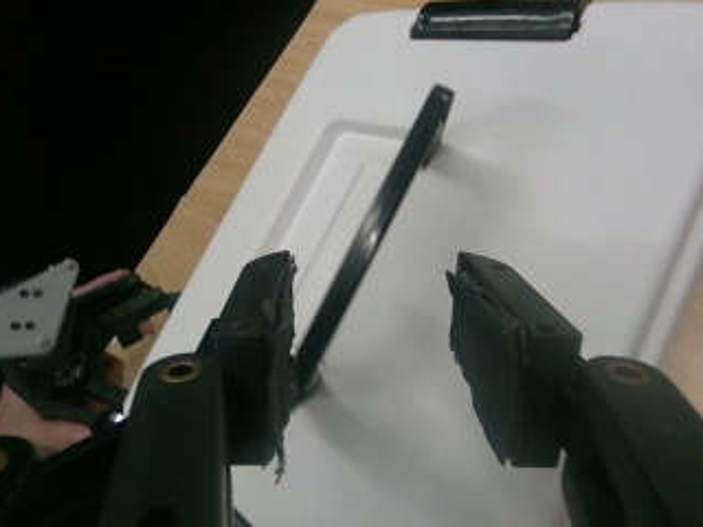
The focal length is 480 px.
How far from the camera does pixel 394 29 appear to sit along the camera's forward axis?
0.810ft

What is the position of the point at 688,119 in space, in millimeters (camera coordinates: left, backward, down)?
(-105, -152, -45)

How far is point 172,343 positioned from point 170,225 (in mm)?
290

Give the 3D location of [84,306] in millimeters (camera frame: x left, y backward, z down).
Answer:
(181, -315, 29)

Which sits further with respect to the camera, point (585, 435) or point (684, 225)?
point (684, 225)

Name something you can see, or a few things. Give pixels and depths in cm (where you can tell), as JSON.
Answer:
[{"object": "lid", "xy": [572, 165], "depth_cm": 16.9}, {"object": "handle bar", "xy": [385, 207]}]

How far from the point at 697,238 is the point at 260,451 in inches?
5.38

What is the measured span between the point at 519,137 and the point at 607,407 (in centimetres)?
14.3

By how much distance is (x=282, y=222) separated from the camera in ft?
0.776

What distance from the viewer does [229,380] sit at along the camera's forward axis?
0.073 metres

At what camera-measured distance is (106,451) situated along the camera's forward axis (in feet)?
0.208

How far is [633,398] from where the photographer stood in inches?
2.51

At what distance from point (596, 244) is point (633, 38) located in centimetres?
8.0

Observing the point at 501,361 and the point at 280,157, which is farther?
the point at 280,157

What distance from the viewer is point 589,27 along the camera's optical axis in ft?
0.605

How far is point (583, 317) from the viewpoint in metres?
0.148

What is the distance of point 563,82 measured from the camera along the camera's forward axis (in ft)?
0.600
